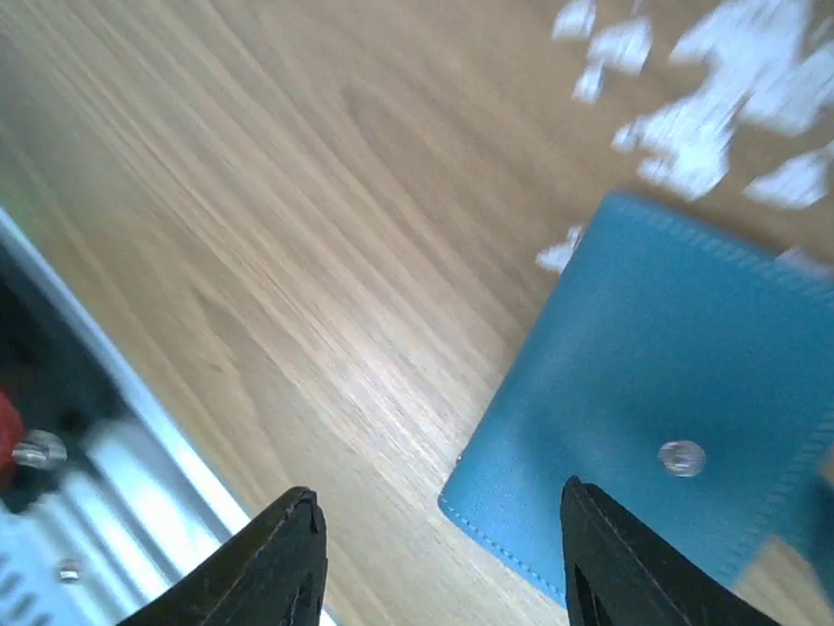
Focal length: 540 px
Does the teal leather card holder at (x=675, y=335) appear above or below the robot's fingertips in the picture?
The teal leather card holder at (x=675, y=335) appears above the robot's fingertips in the picture.
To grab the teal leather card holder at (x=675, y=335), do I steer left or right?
Right, I think.
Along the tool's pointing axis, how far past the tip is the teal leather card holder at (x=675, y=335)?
Approximately 4.7 cm.
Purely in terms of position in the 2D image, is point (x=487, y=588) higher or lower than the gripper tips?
In the 2D image, point (x=487, y=588) appears lower than the gripper tips.
